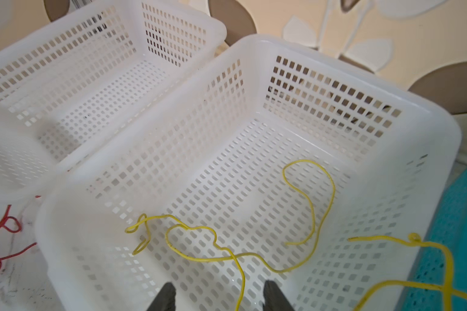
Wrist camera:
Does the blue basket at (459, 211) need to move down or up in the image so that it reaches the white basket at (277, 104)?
up
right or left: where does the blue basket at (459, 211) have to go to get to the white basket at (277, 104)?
left
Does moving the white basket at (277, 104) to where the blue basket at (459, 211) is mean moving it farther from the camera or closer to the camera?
closer
